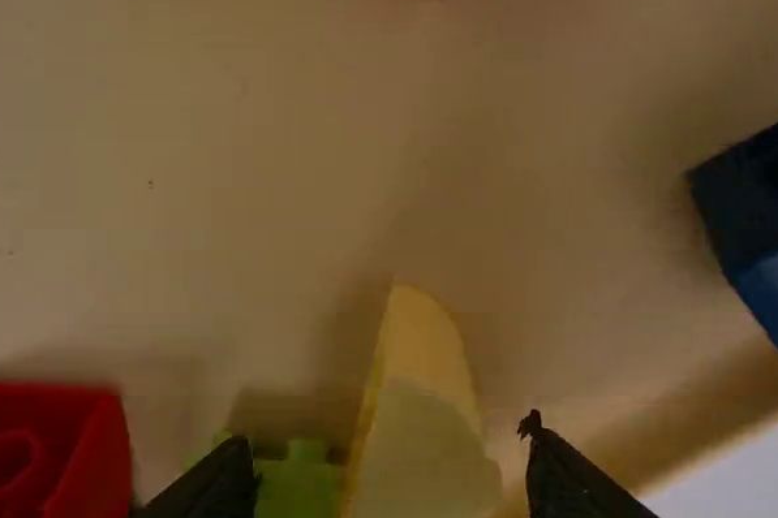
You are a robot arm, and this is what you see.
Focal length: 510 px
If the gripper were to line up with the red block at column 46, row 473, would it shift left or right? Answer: Left
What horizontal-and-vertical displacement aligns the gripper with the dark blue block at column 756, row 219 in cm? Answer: 5.0 cm to the right; 4.9 cm up
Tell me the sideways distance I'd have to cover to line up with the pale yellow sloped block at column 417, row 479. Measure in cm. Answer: 0.4 cm to the right
